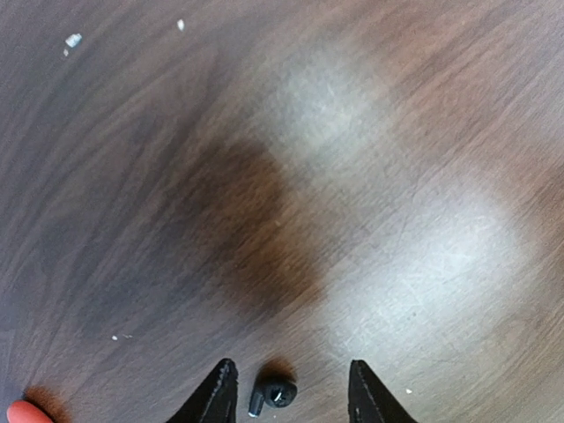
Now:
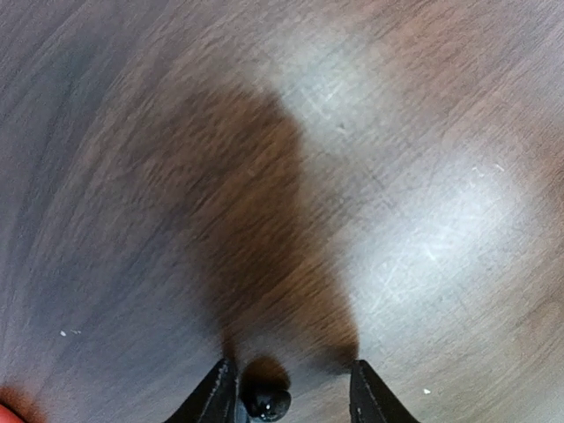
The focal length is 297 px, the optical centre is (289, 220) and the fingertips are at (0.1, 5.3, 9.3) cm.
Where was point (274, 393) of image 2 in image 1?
[284, 385]
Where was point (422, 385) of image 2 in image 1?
[404, 385]
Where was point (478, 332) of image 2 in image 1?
[448, 342]
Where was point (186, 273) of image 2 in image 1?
[227, 291]
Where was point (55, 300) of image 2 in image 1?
[113, 310]
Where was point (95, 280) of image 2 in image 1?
[153, 295]
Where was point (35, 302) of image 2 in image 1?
[92, 311]
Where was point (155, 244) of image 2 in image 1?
[206, 270]
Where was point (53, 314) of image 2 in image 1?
[108, 321]
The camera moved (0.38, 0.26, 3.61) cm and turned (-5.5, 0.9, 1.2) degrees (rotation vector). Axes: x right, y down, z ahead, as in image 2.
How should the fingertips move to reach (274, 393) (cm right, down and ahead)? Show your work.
Same point in image 1: (284, 385)
Lens distortion: noticeable, but triangulation still works here
Corrected for the turn = (284, 385) rotated by (5.5, -0.9, -1.2) degrees = (283, 350)
Parallax in y = 350 − 393 = -43 px
Pixels from centre = 350 − 220 = 130 px
Depth = (focal length × move down − pixels from centre × move ahead) ÷ parallax = (297 × 0.26 − 130 × 3.61) ÷ (-43) = (77.22 − 469.3) ÷ (-43) = -392.08 ÷ (-43) = 9.1 cm
Right of the camera ≈ -0.5 cm
Down from the camera ≈ 6.0 cm
From the fingertips = (right, down, depth) − fingertips = (-0.5, 6.0, 9.1) − (0.1, 5.3, 9.3) = (-0.6, 0.7, -0.2) cm
If I closed now, would that point be between the fingertips? yes
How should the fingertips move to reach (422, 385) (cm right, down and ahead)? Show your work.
Same point in image 1: (404, 385)
Lens distortion: noticeable, but triangulation still works here
Corrected for the turn = (404, 385) rotated by (5.5, -0.9, -1.2) degrees = (396, 346)
Parallax in y = 346 − 385 = -39 px
Pixels from centre = 346 − 220 = 126 px
Depth = (focal length × move down − pixels from centre × move ahead) ÷ parallax = (297 × 0.26 − 126 × 3.61) ÷ (-39) = (77.22 − 454.86) ÷ (-39) = -377.64 ÷ (-39) = 9.7 cm
Right of the camera ≈ 5.3 cm
Down from the camera ≈ 6.5 cm
From the fingertips = (right, down, depth) − fingertips = (5.3, 6.5, 9.7) − (0.1, 5.3, 9.3) = (5.2, 1.2, 0.4) cm
If I closed now, would that point be between the fingertips? no
